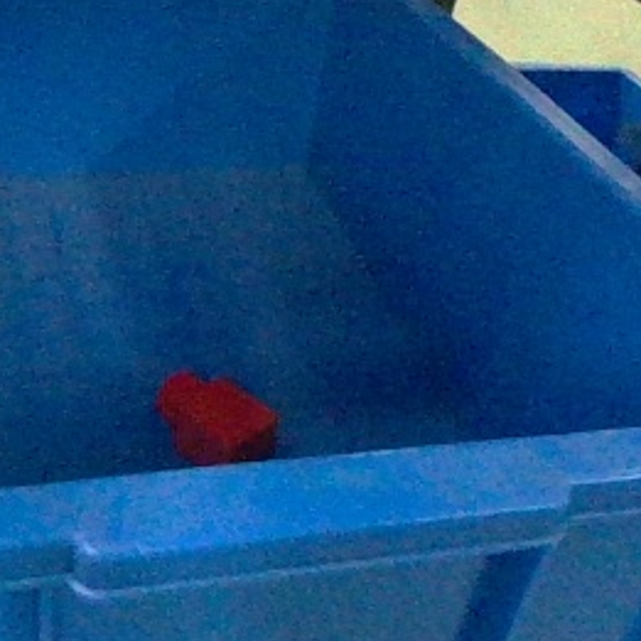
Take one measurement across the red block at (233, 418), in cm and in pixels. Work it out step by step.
Real size ≈ 5.9 cm
Edges: (160, 418), (278, 418)
Size in pixels = 278 − 160 = 118 px
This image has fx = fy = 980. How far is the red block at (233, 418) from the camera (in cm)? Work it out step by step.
Distance = focal length × real size ÷ size in pixels = 980 × 5.9 ÷ 118 = 49.0 cm
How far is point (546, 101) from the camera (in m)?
0.447
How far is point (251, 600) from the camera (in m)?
0.246
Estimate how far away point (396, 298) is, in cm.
58.1
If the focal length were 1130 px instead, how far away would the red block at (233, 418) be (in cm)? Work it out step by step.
Distance = focal length × real size ÷ size in pixels = 1130 × 5.9 ÷ 118 = 56.5 cm
